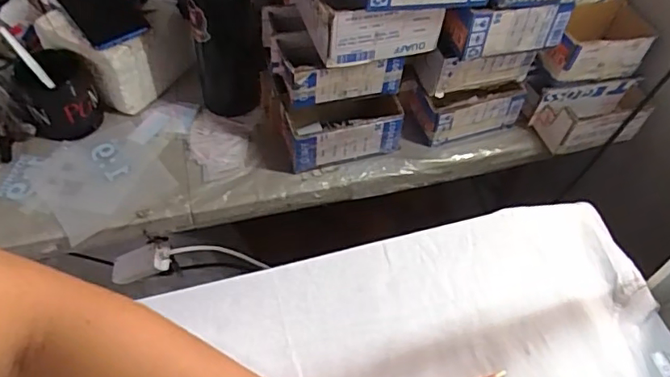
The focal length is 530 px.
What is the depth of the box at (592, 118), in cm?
79.9
